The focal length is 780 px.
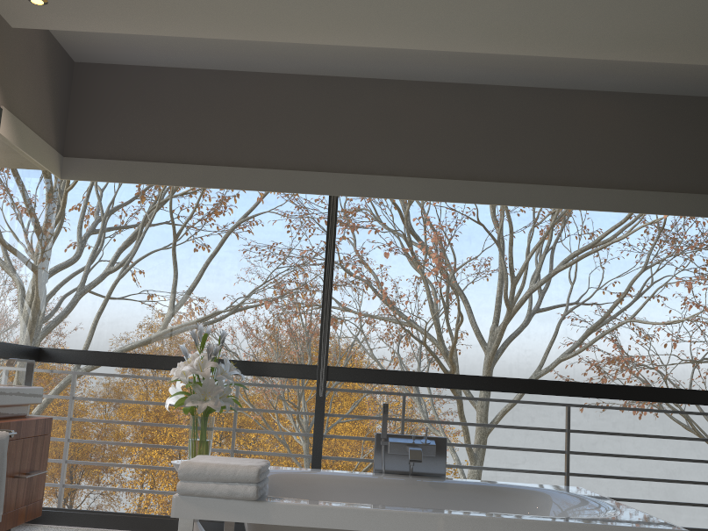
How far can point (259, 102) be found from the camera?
5158mm

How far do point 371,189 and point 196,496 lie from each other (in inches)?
103

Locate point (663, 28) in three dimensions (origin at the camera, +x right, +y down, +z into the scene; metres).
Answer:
(1.51, -1.16, 3.86)

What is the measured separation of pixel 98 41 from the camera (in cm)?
485

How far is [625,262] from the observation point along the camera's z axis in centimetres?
705

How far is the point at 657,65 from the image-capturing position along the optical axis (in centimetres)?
478

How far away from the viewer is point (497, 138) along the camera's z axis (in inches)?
203

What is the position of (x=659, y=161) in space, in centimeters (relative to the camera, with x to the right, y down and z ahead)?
(199, -68, 514)

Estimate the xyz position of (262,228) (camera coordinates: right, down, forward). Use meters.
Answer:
(-0.85, -0.34, 7.20)

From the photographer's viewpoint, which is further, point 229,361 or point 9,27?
point 229,361

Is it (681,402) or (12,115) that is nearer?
(12,115)

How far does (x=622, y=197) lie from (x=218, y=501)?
3384mm

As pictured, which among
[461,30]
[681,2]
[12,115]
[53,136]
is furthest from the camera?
[53,136]

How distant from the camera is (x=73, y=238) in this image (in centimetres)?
745

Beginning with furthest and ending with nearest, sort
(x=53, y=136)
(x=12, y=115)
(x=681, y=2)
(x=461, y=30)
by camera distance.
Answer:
(x=53, y=136) → (x=12, y=115) → (x=461, y=30) → (x=681, y=2)

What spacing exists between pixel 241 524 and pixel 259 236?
3064 mm

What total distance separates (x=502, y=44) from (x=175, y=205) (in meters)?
4.16

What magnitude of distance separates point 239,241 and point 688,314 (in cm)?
408

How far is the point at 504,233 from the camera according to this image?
280 inches

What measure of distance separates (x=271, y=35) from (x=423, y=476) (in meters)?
2.53

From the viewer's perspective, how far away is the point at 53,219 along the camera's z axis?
1681 centimetres

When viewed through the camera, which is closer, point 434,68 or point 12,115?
point 12,115

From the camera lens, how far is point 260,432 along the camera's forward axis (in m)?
8.29
